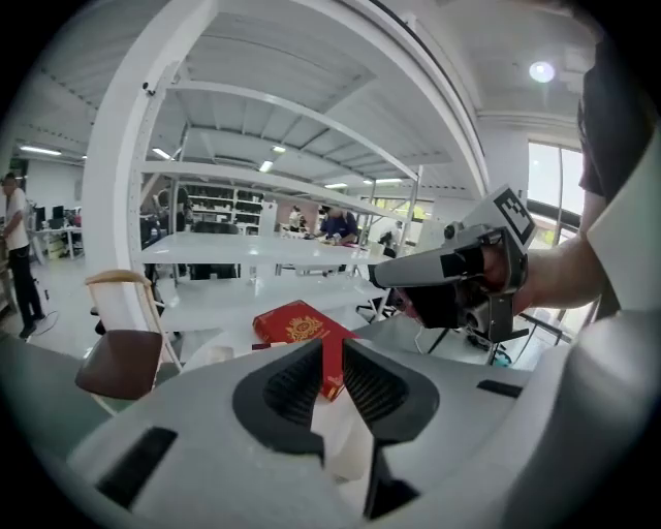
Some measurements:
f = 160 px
At which pixel can you see the red book, and how far away, in centimeters?
Answer:
(301, 325), 39.6 centimetres
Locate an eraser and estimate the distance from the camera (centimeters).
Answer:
I don't see any eraser in this image.
